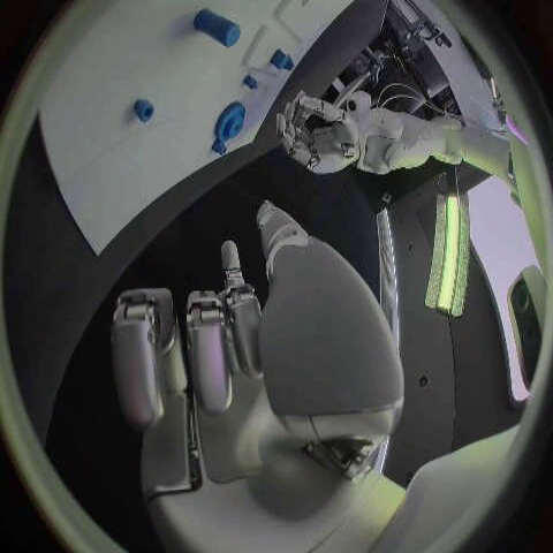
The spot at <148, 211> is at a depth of 20.6cm.
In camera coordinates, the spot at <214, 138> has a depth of 21.5cm.
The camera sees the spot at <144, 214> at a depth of 20.1cm.
